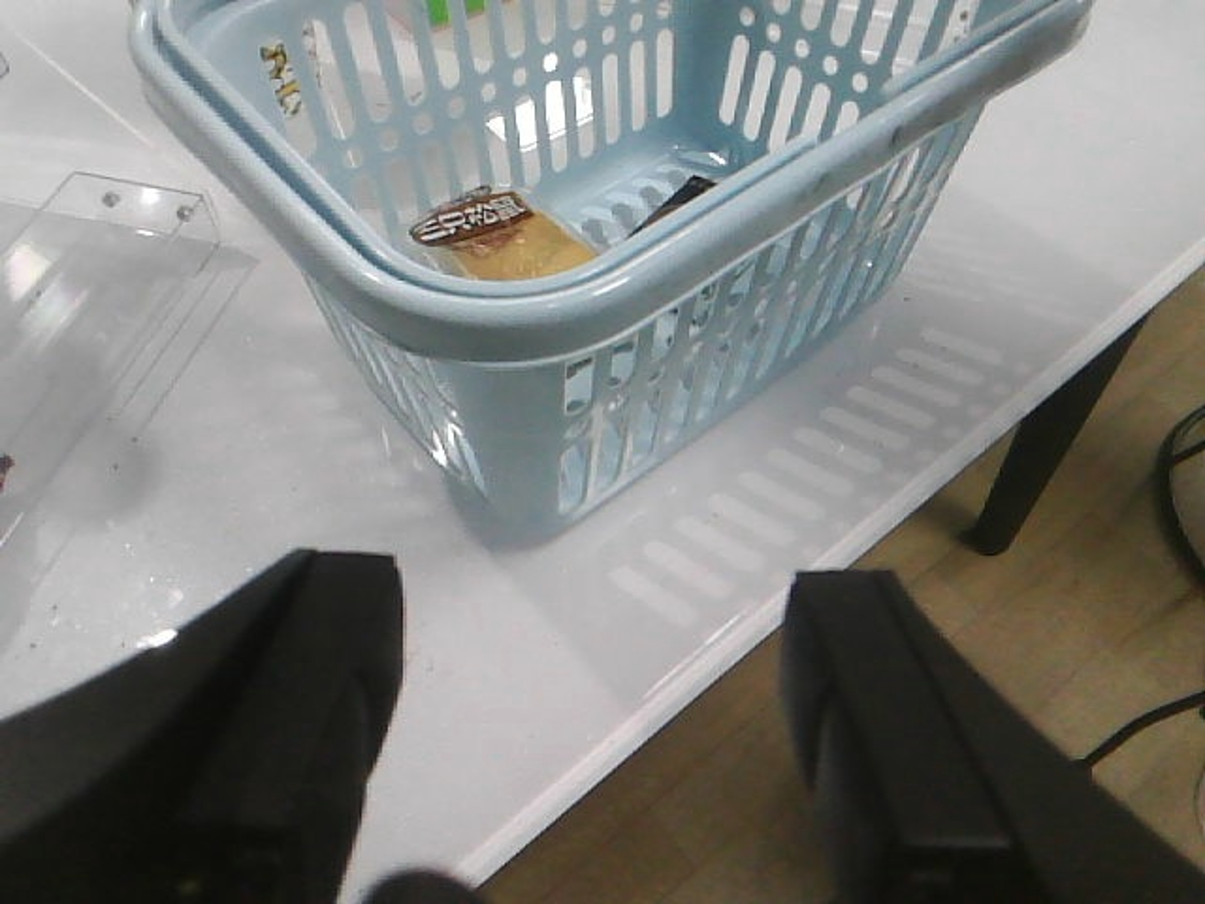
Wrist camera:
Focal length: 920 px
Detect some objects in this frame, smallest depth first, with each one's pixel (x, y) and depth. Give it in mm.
1. black plastic object: [929, 786], 78 mm
2. black plastic object: [228, 761], 80 mm
3. light blue plastic basket: [750, 176], 272 mm
4. brown snack package: [486, 234], 427 mm

